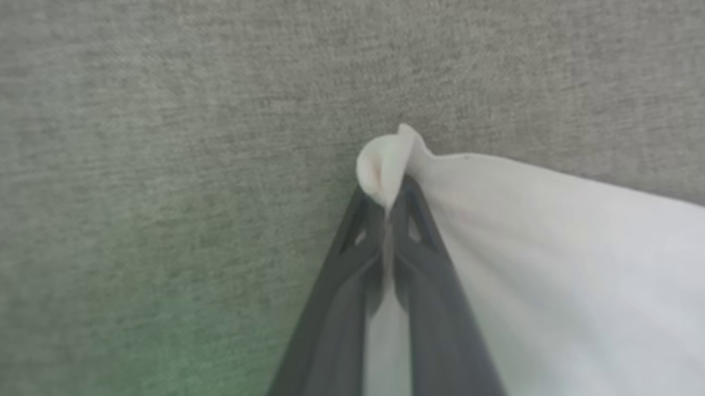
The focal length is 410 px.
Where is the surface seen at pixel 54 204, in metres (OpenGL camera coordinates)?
(-0.062, -0.001, -0.094)

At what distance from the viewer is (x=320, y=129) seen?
0.299 feet

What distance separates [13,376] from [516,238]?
116 mm

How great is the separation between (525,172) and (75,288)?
0.337 ft

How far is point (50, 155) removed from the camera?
93 mm

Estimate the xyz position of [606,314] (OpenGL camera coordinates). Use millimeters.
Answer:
(62, -29, -95)

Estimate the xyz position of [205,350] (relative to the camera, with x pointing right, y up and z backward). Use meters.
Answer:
(-0.032, -0.034, -0.099)

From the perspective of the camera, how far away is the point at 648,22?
0.087 metres

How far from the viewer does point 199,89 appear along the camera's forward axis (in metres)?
0.090

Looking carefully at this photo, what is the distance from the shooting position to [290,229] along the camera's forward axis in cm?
9.5

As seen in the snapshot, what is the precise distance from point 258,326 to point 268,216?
2.5 centimetres

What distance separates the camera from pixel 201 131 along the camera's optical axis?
0.301 ft

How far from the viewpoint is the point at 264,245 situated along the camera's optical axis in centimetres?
9.5

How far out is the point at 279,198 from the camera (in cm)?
9.3

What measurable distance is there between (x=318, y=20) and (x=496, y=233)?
0.063 m

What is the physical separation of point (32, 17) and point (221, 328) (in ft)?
0.254

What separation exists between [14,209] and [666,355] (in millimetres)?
154

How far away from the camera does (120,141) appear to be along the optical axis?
92 mm
